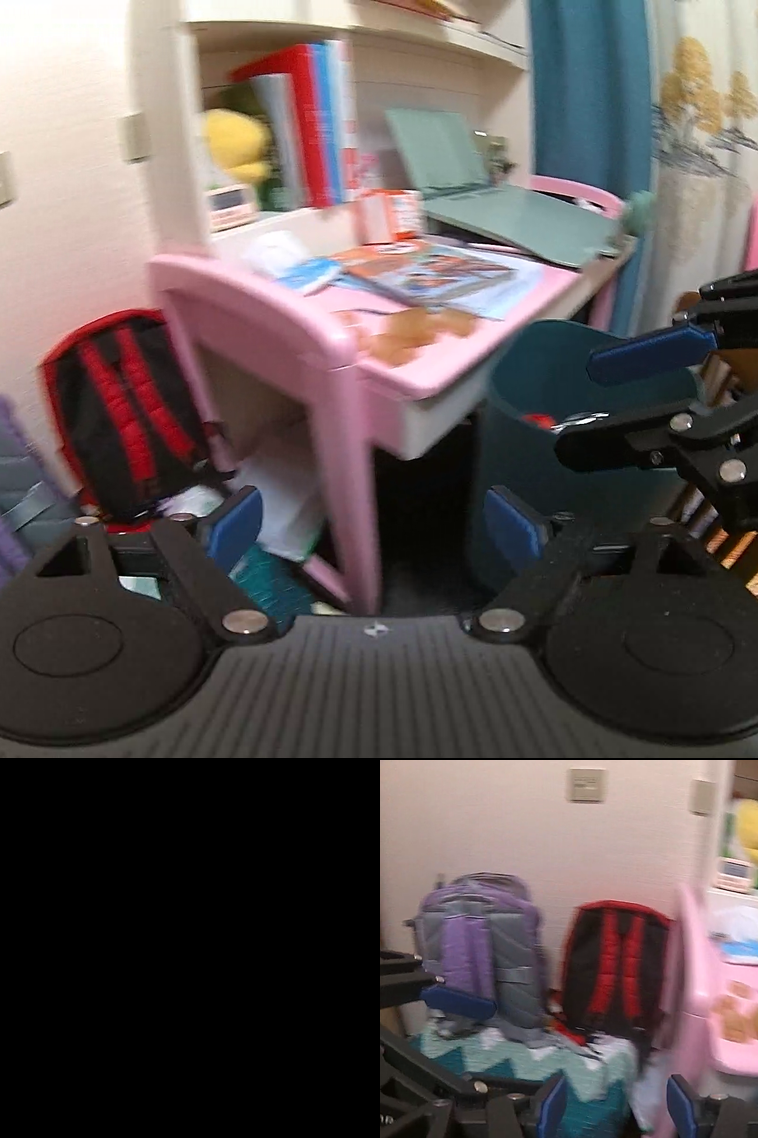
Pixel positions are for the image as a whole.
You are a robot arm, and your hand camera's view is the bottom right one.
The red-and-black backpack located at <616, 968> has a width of 260 millimetres.
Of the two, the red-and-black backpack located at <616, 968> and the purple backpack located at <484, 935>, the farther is the red-and-black backpack.
